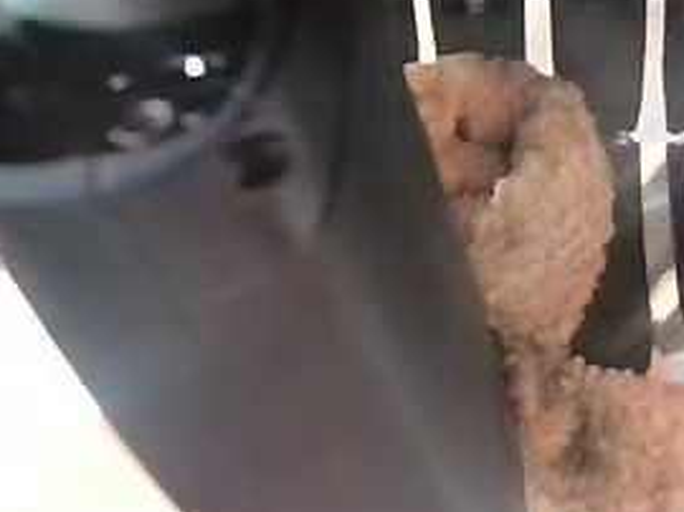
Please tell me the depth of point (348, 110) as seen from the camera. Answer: 58 mm
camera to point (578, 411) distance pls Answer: 85 mm
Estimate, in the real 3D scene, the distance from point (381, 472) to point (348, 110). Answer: 34 mm
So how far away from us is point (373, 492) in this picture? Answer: 74 mm
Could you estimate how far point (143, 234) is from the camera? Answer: 57 mm
